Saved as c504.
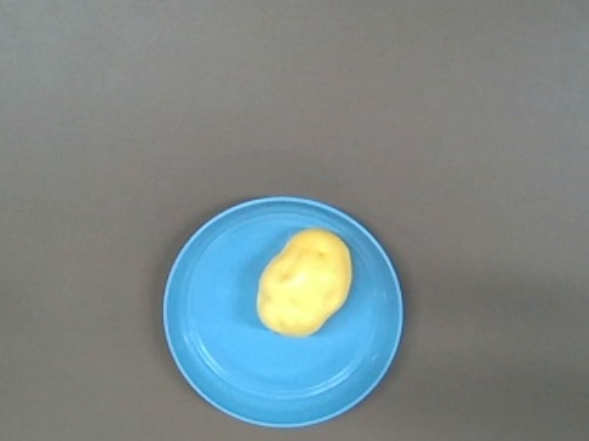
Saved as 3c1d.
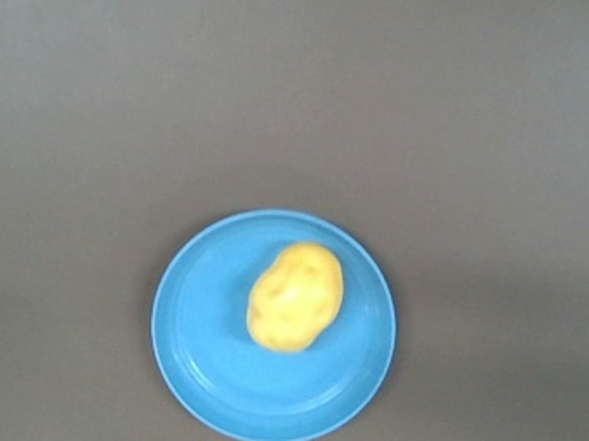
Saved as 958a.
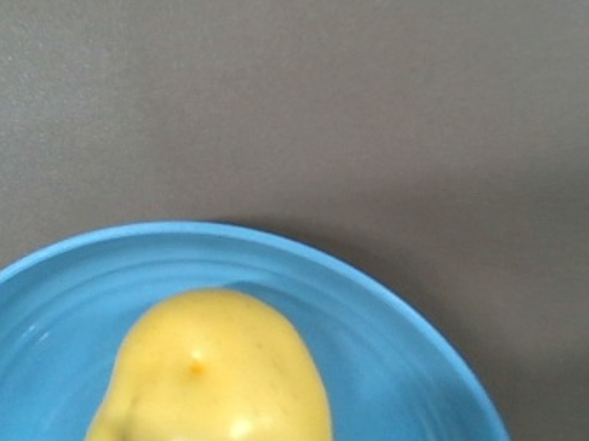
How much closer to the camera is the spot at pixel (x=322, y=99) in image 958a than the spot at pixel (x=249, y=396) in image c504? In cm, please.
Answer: 38
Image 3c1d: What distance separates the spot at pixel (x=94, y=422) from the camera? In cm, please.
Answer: 58
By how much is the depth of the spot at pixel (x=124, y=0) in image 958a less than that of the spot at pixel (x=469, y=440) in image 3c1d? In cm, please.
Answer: 38
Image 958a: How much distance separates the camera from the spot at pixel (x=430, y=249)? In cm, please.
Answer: 20
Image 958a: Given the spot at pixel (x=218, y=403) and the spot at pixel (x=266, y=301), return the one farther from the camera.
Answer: spot at pixel (x=266, y=301)
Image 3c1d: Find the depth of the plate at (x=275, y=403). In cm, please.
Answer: 57
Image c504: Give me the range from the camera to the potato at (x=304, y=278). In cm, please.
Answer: 52
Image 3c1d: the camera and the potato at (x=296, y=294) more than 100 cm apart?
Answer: No
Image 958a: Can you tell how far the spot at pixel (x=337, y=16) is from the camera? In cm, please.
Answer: 20
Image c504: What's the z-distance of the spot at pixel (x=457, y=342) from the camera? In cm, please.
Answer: 58
